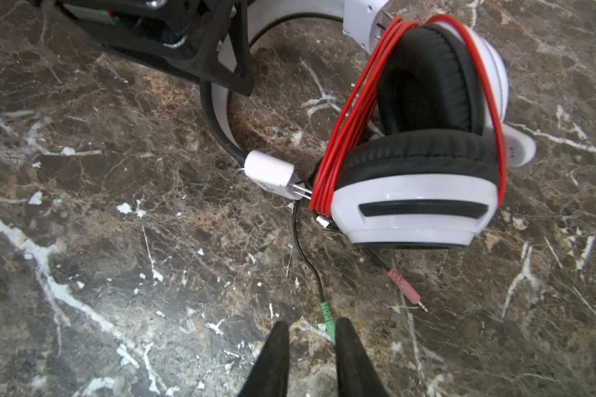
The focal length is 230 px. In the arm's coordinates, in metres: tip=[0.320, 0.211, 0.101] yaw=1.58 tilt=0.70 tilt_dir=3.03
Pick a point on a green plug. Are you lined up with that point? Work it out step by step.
Green plug: pixel (326, 312)
Spot straight below the gripper: (298, 296)
Gap right in the picture ~ 0.023 m
Gap up in the picture ~ -0.011 m
Picture right, in the arm's axes = (cos(yaw), sin(yaw)) = (cos(1.58), sin(1.58)) = (-0.009, 1.000)
Picture up, in the arm's axes = (-sin(yaw), cos(yaw)) = (-1.000, -0.009)
Move = gap right * picture right + gap up * picture up = 0.023 * (-0.009, 1.000) + (-0.011) * (-1.000, -0.009) = (0.011, 0.023) m
New position = tip + move = (0.320, 0.211) + (0.011, 0.023) = (0.331, 0.234) m
Distance to move = sqrt(0.011**2 + 0.023**2) = 0.025 m
Lined up (within 0.02 m)? 0.025 >= 0.02, so no
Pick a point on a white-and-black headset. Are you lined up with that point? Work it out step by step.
White-and-black headset: pixel (417, 196)
Spot straight below the gripper: (298, 296)
Gap right in the picture ~ 0.052 m
Gap up in the picture ~ 0.055 m
Picture right, in the arm's axes = (cos(yaw), sin(yaw)) = (cos(1.58), sin(1.58)) = (-0.009, 1.000)
Picture up, in the arm's axes = (-sin(yaw), cos(yaw)) = (-1.000, -0.009)
Move = gap right * picture right + gap up * picture up = 0.052 * (-0.009, 1.000) + 0.055 * (-1.000, -0.009) = (-0.055, 0.052) m
New position = tip + move = (0.320, 0.211) + (-0.055, 0.052) = (0.265, 0.263) m
Distance to move = sqrt((-0.055)**2 + 0.052**2) = 0.076 m
Lined up (within 0.02 m)? 0.076 >= 0.02, so no
